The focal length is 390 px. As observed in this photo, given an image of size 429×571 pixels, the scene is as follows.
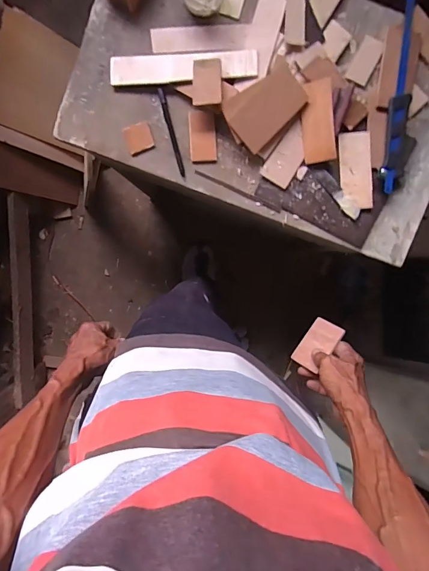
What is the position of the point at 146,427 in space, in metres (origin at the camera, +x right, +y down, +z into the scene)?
(-0.057, 0.120, 0.327)

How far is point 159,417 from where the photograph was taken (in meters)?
0.336

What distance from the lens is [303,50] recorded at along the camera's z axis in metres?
0.558

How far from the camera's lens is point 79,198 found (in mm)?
1157

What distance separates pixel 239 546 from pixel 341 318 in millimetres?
967

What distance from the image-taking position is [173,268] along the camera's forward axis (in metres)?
1.170

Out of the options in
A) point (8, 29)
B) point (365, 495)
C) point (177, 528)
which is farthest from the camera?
point (8, 29)

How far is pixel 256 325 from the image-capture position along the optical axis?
1.158 m

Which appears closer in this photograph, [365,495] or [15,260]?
[365,495]

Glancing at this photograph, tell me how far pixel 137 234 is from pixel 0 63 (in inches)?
20.41

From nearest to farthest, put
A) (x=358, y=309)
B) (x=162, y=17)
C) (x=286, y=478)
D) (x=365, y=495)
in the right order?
1. (x=286, y=478)
2. (x=365, y=495)
3. (x=162, y=17)
4. (x=358, y=309)

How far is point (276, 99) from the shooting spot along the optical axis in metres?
0.557

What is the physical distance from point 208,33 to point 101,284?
2.612 ft

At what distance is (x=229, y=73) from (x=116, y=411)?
1.569ft

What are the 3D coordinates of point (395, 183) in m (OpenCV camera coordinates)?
(0.271, -0.152, 0.582)

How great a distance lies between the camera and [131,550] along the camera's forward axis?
0.606 feet

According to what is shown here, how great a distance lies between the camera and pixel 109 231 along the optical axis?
1170 millimetres

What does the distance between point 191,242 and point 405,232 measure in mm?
658

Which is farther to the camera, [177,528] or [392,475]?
[392,475]

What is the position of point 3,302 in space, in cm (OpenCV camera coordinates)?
(-62.5, 5.1, 115.2)

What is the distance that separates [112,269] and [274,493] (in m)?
1.018

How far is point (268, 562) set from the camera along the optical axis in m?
0.194

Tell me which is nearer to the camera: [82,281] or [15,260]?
[15,260]
